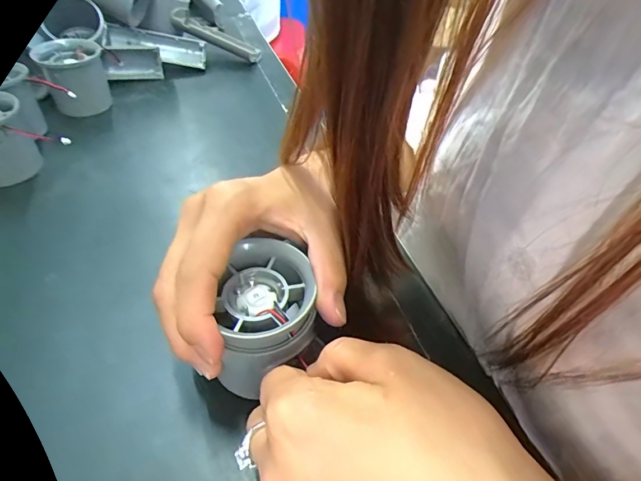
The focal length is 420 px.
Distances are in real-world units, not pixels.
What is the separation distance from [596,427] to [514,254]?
0.203ft

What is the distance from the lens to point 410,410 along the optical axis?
0.418ft

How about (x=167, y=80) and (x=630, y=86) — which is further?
(x=167, y=80)

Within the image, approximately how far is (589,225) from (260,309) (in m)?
0.132

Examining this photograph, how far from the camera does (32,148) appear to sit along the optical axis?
33.0 cm

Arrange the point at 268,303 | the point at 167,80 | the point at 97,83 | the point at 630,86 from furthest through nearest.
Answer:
the point at 167,80
the point at 97,83
the point at 268,303
the point at 630,86

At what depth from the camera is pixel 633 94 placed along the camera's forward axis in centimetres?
11.7

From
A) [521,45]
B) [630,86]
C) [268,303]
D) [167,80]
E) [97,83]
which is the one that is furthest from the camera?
[167,80]

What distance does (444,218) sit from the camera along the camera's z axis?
21.6 cm

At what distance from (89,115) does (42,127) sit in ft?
0.146

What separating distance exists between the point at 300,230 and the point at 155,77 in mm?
347

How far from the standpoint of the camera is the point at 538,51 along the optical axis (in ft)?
0.491

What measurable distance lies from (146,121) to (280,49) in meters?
1.035

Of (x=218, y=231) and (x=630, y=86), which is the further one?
(x=218, y=231)

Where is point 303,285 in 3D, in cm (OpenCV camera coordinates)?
(-0.8, 2.1, 19.7)

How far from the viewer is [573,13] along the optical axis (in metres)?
0.136

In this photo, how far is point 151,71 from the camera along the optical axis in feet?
1.471

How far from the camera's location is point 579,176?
13.2 centimetres

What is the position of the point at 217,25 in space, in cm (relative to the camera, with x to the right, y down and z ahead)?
(-14.3, -29.7, 57.6)

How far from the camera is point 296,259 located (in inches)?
7.97

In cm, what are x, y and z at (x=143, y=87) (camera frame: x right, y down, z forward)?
(-18.7, -16.1, 44.0)

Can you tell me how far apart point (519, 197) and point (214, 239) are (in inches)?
4.78

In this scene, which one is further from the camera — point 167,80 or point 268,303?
point 167,80
